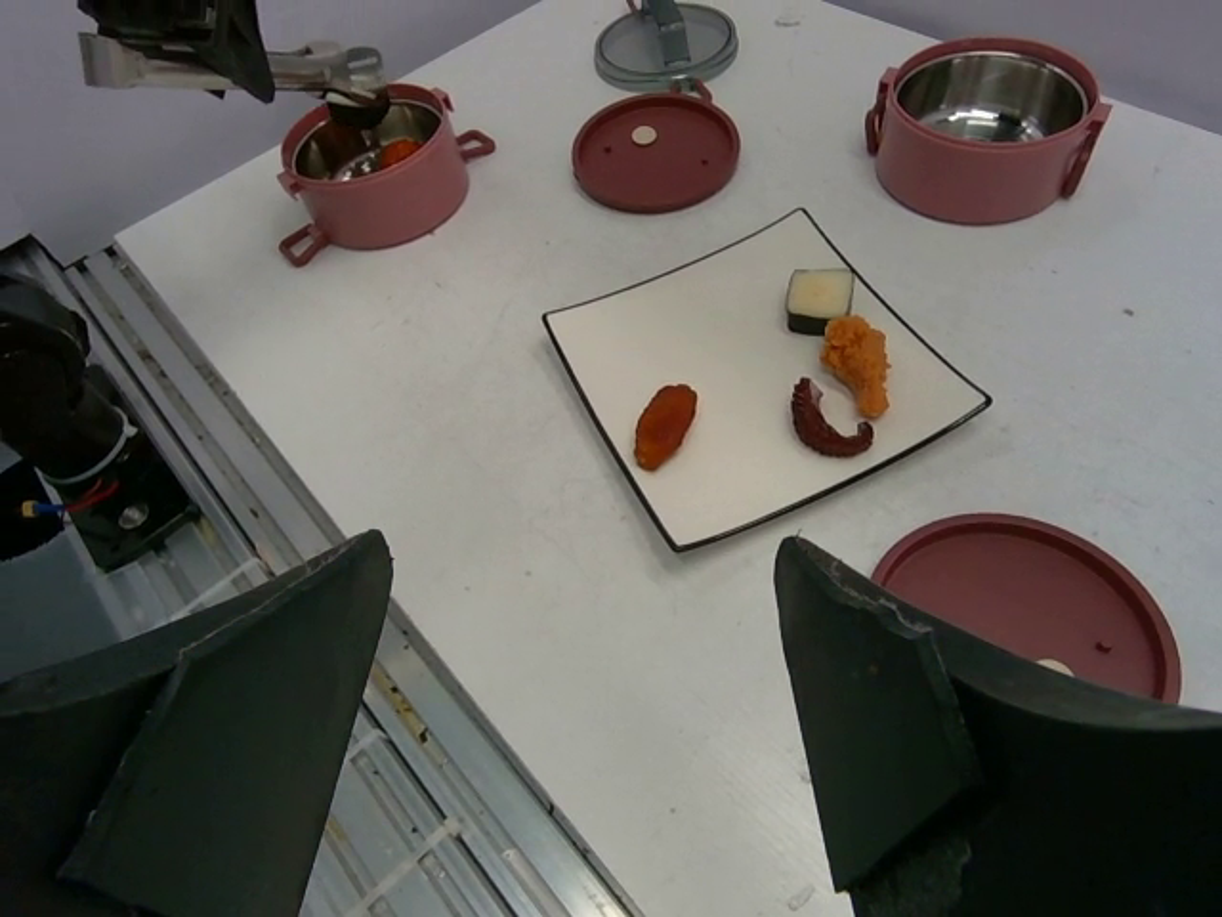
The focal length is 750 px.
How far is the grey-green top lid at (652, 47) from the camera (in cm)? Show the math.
Physical size ≈ 14.1 cm
Opposite edges: (596, 47), (737, 47)
Size in the image = 737 − 596 = 141 px
Distance = focal length × physical size ÷ size in the image = 750 × 14.1 ÷ 141 = 75.0 cm
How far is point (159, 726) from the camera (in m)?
0.074
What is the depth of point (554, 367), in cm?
53.6
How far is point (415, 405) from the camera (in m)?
0.533
